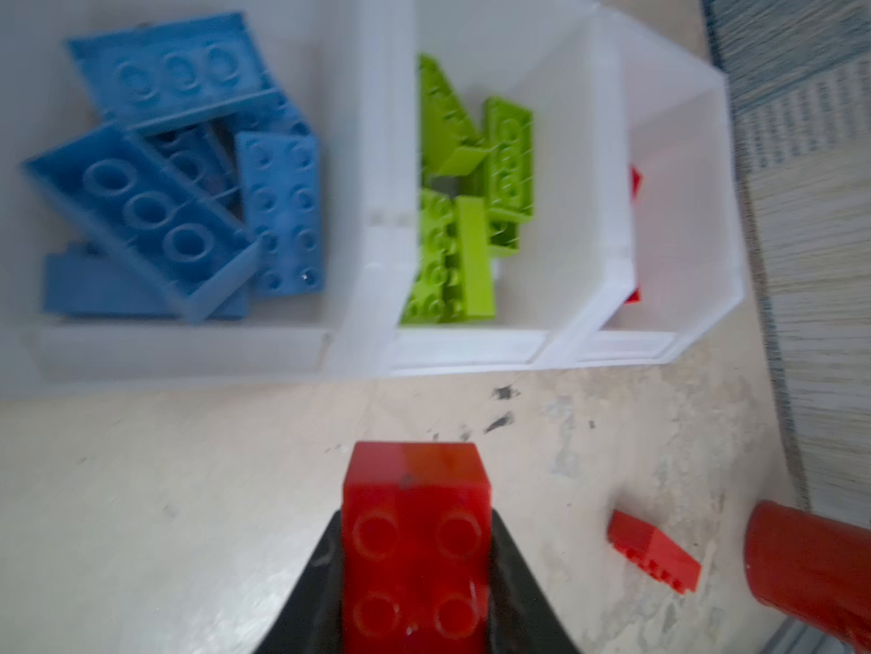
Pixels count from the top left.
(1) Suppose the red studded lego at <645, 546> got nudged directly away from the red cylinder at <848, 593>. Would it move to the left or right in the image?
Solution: Left
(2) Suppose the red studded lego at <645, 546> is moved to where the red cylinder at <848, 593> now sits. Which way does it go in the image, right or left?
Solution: Right
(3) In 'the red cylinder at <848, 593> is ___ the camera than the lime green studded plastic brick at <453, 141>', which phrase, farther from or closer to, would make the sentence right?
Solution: Farther from
